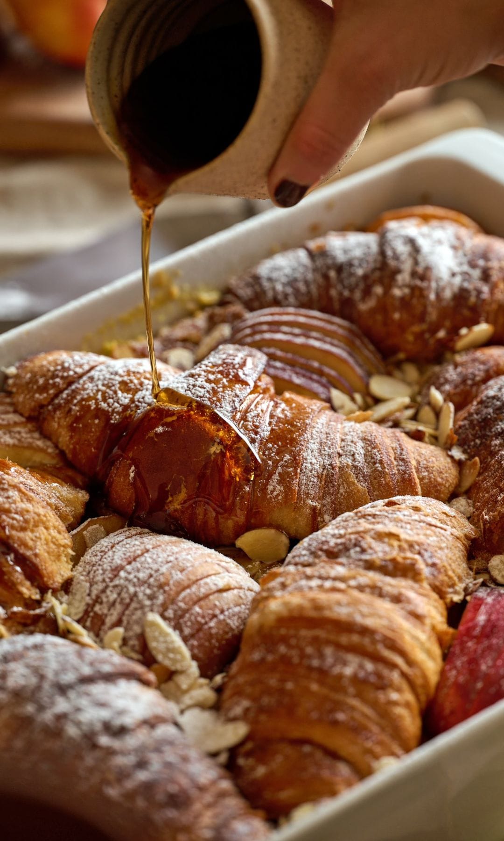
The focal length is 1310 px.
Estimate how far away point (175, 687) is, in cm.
34.1
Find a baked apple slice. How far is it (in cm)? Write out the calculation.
Position in the image: (310, 351)
Edge pixels: (236, 324), (381, 373)
Apparent span = √((381 - 236)² + (373 - 324)²) = 153 px
Actual span ≈ 5.1 cm
Depth = focal length × actual span / apparent span = 1310 × 5.1 / 153 = 43.7 cm
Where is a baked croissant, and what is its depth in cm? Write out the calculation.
Position in the image: (210, 452)
Edge pixels: (15, 402), (452, 489)
Apparent span = √((452 - 15)² + (489 - 402)²) = 446 px
Actual span ≈ 13.3 cm
Depth = focal length × actual span / apparent span = 1310 × 13.3 / 446 = 39.1 cm
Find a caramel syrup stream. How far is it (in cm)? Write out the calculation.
Position in the image: (147, 294)
Edge pixels: (143, 210), (155, 399)
Apparent span = √((155 - 143)² + (399 - 210)²) = 189 px
Actual span ≈ 5.7 cm
Depth = focal length × actual span / apparent span = 1310 × 5.7 / 189 = 39.5 cm
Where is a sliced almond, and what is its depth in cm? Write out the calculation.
Position in the image: (212, 730)
Edge pixels: (178, 721), (243, 739)
Apparent span = √((243 - 178)² + (739 - 721)²) = 67 px
Actual span ≈ 1.7 cm
Depth = focal length × actual span / apparent span = 1310 × 1.7 / 67 = 33.2 cm
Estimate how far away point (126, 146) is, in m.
0.37
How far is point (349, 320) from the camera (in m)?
0.46
